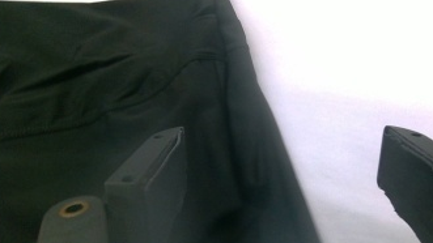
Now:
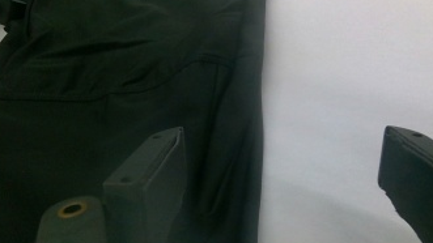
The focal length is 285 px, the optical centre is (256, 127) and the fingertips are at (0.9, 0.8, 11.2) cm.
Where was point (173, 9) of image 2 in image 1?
[141, 21]
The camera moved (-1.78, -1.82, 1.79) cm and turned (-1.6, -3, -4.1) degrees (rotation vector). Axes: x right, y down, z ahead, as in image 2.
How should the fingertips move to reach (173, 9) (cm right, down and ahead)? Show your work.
Same point in image 1: (141, 21)
Lens distortion: too large to triangulate
Depth by eye ≈ 23.9 cm
Right of the camera = (x - centre x) · depth / focal length = (173 - 256) · 23.9 / 285 = -7.0 cm
Down from the camera = (y - centre y) · depth / focal length = (9 - 127) · 23.9 / 285 = -9.9 cm
Offset = (right, down, depth) - fingertips = (-7.0, -9.9, 23.9) - (0.9, 0.8, 11.2) = (-7.9, -10.7, 12.7) cm
Between the fingers? no
